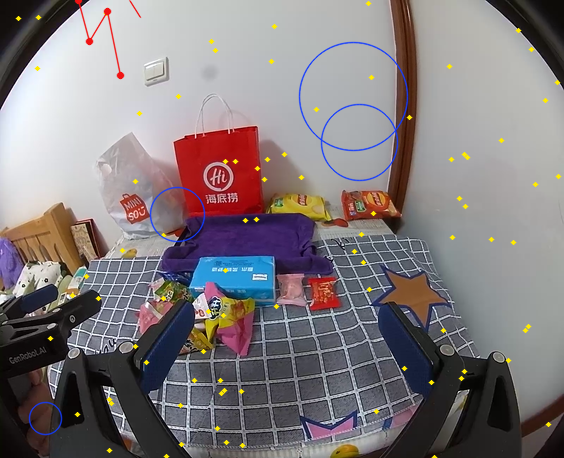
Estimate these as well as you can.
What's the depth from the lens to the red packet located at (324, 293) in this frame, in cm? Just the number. 39.6
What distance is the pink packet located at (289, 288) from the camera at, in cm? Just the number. 39.9
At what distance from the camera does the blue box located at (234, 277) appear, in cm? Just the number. 37.5
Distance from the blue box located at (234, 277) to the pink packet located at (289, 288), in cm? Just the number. 10.4
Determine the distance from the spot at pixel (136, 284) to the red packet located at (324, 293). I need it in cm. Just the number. 42.3
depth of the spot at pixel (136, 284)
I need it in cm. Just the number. 41.5
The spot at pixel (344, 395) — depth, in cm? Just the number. 24.8
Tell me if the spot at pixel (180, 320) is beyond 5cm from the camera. Yes
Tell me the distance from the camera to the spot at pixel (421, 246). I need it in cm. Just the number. 54.2
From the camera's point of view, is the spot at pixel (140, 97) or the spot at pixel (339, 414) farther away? spot at pixel (140, 97)
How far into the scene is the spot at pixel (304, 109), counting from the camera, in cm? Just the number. 57.2
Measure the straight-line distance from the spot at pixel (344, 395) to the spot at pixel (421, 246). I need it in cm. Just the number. 47.1
